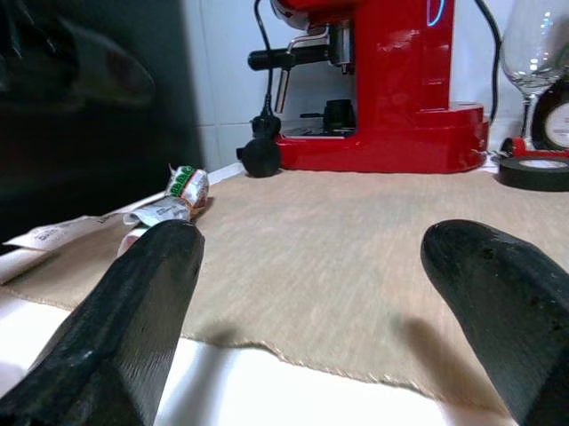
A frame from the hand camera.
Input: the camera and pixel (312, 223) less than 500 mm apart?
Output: yep
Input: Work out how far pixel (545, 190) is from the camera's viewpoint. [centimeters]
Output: 31.0 cm
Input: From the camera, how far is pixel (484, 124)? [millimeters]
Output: 411 mm
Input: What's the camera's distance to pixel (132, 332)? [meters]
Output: 0.061 m
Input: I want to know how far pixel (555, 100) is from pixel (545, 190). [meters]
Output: 0.171 m
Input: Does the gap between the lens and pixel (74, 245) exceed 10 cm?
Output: yep
